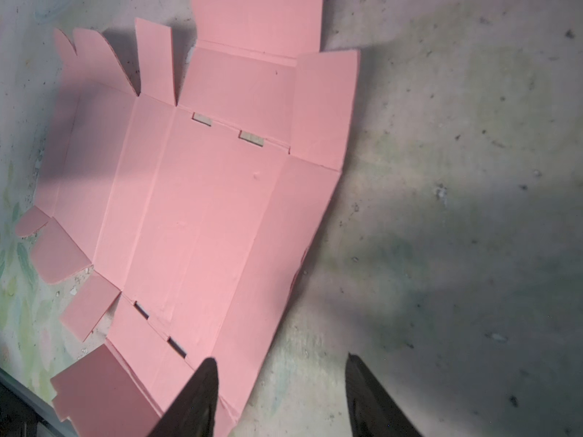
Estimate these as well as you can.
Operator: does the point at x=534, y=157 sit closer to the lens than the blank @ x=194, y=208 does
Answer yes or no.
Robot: Yes
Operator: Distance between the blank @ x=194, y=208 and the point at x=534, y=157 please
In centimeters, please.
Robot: 17.6 cm
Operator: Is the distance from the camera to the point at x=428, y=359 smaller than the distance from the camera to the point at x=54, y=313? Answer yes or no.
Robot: Yes
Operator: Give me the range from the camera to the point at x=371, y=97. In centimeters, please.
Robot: 12.7 cm
